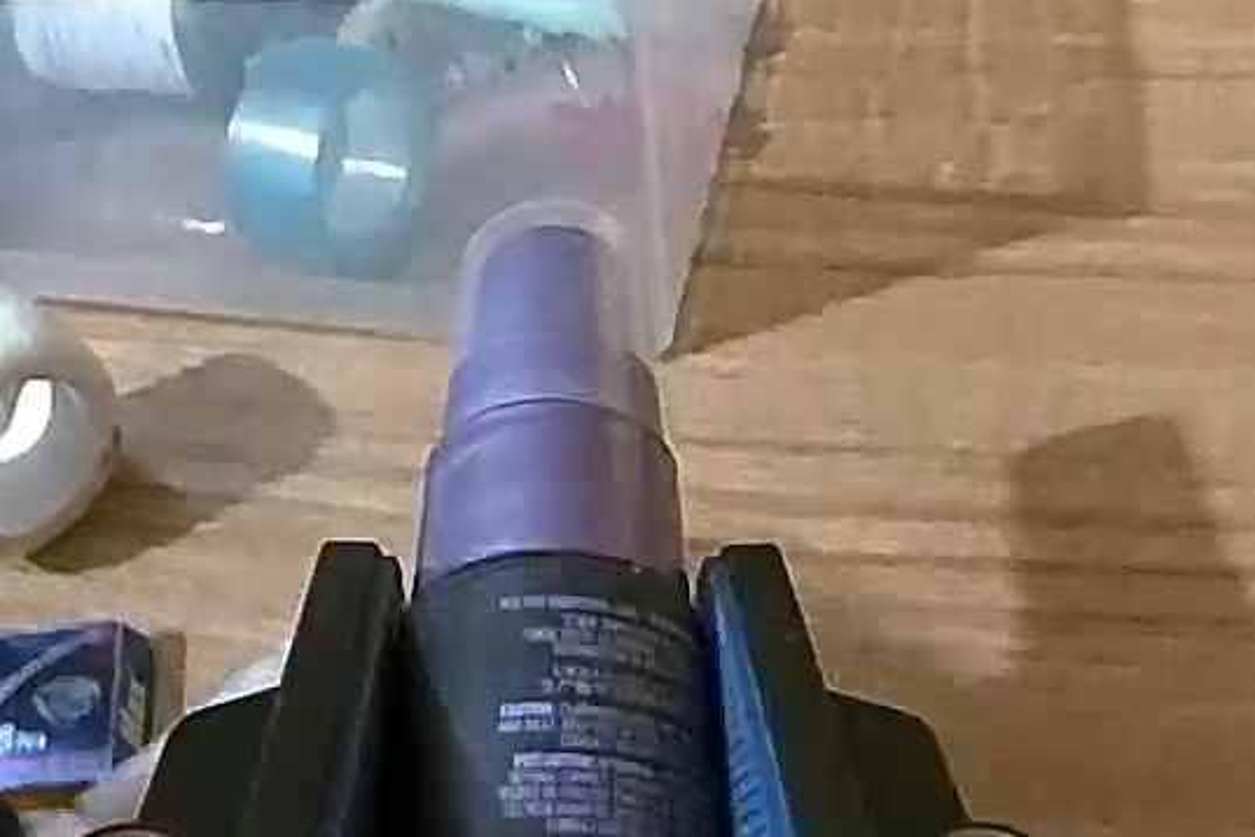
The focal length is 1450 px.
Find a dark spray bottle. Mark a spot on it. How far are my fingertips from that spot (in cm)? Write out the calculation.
Where the fingertips would meet: at (546, 638), depth ≈ 12.9 cm
Dark spray bottle: at (555, 812), depth ≈ 9.2 cm
Ahead = object depth - fingertip depth = 9.2 - 12.9 = -3.7 cm
Right of the fingertips ≈ 0.0 cm
Down from the fingertips ≈ 0.2 cm
Total distance = √(ahead² + right² + down²) = √((-3.7)² + 0.0² + 0.2²) = 3.7 cm
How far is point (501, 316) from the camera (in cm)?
13.6
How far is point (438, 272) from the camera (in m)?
0.230
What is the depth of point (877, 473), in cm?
20.5
